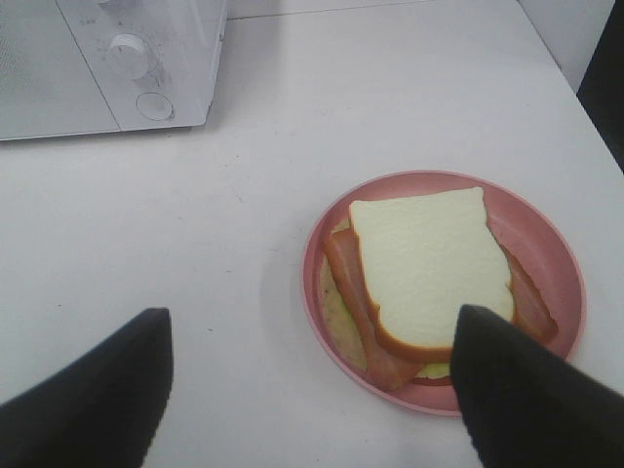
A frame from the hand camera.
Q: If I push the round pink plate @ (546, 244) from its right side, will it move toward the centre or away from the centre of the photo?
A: toward the centre
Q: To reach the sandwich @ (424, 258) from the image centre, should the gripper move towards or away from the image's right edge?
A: towards
